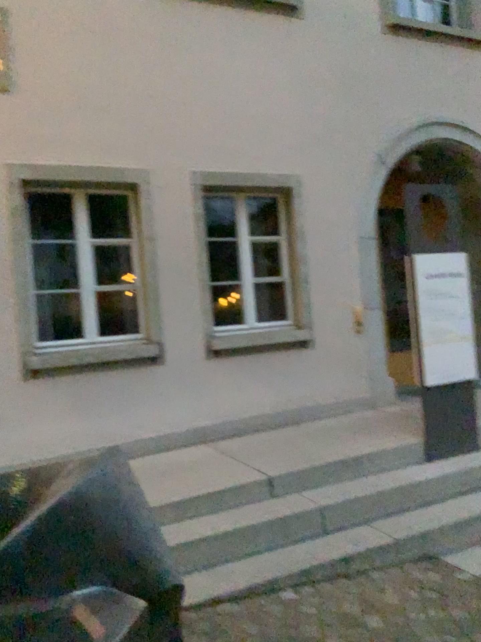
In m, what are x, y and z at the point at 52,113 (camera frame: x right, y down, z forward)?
(-1.45, -1.55, 4.13)

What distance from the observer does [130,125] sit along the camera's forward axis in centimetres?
438

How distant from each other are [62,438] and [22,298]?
1.10 metres

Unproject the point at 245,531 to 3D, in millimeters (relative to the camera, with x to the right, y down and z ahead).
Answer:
(35, 1239, 3043)

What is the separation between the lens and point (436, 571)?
9.48ft

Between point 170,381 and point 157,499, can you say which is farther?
point 170,381

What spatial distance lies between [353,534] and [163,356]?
2048mm

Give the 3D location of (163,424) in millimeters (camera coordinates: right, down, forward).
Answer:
(-623, 893, 4348)

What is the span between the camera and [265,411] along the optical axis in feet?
15.5

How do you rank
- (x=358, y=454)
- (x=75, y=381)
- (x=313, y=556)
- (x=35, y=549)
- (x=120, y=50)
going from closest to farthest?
(x=35, y=549), (x=313, y=556), (x=358, y=454), (x=75, y=381), (x=120, y=50)

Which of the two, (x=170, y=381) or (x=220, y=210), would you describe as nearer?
(x=170, y=381)

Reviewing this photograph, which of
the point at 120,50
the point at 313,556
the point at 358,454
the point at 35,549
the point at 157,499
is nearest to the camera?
the point at 35,549

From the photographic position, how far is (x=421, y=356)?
12.5ft

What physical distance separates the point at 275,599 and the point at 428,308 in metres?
2.25

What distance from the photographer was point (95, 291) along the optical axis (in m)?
4.40

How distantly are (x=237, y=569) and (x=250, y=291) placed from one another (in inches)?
104

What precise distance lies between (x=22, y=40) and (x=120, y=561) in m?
4.15

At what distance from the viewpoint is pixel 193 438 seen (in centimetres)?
439

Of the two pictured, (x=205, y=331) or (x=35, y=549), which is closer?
(x=35, y=549)

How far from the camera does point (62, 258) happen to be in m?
4.34

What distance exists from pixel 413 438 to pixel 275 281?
1834mm

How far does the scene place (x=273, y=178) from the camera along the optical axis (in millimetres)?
4867

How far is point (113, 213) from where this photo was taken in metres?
4.52
